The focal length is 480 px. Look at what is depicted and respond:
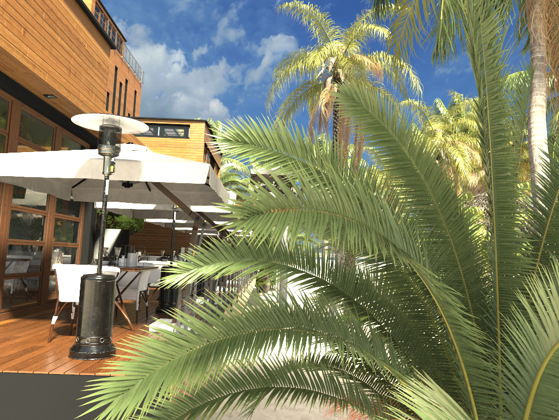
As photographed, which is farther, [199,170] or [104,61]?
[104,61]

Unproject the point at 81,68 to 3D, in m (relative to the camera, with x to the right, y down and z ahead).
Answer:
(-3.27, -2.17, 7.97)

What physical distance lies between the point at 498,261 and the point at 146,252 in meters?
20.3

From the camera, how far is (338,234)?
7.22 feet

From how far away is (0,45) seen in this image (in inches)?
197

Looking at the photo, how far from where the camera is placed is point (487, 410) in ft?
10.00

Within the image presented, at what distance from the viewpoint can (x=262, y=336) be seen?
2665mm

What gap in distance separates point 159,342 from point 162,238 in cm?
2000

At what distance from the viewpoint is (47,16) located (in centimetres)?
673

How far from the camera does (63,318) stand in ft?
21.6

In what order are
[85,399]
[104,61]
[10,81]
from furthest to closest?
[104,61]
[10,81]
[85,399]

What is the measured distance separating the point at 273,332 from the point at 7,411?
244cm

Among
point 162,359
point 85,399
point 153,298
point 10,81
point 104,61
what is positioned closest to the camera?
point 162,359

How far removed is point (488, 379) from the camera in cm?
292

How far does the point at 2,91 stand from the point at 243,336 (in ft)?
16.6

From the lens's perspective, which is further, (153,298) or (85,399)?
(153,298)

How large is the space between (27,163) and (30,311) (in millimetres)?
2876

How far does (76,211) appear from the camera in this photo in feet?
27.6

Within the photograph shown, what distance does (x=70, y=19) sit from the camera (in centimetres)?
750

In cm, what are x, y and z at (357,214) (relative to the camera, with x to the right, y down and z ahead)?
(40, 7, 247)

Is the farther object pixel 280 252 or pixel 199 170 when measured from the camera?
pixel 199 170

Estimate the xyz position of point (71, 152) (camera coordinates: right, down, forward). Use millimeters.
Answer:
(-2366, -543, 5500)

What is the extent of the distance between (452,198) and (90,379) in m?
3.35
